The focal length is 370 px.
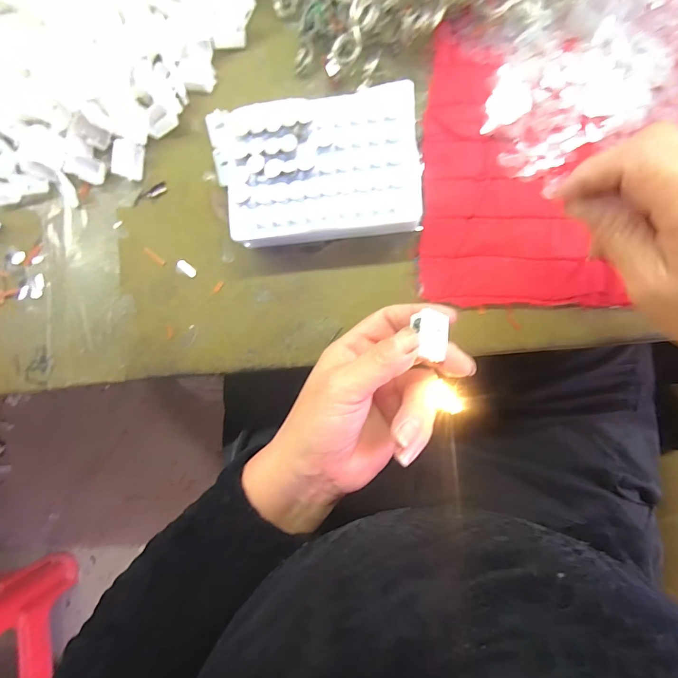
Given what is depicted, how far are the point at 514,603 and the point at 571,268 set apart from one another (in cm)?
20.3

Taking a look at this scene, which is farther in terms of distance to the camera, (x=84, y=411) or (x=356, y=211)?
(x=84, y=411)

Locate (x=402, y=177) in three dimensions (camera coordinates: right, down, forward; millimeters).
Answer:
(43, -109, 248)

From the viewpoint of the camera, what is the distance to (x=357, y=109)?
9.96 inches

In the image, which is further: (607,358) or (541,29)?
(607,358)

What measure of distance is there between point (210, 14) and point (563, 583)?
1.428 ft

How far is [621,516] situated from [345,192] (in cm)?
37.3

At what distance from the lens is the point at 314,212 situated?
0.255m

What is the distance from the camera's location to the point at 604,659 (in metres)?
0.130

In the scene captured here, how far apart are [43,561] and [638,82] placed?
153.9 centimetres

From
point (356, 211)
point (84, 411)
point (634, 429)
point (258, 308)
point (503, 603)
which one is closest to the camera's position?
point (503, 603)

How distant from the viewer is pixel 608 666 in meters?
0.129

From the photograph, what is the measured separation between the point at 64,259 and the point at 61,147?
90 millimetres

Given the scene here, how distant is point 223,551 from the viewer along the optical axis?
223mm

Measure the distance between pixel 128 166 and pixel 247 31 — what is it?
14.7 centimetres

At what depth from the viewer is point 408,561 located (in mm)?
166

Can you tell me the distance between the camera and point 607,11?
253 millimetres

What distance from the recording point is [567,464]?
352 mm

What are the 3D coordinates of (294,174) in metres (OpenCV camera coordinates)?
(-0.031, -0.114, 0.256)

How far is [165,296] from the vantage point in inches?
11.78

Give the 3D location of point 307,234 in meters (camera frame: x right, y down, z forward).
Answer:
(-0.022, -0.072, 0.256)

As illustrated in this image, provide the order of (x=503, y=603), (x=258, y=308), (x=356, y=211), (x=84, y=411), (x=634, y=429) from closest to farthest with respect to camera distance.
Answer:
(x=503, y=603) < (x=356, y=211) < (x=258, y=308) < (x=634, y=429) < (x=84, y=411)

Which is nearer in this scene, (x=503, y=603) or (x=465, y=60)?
(x=503, y=603)
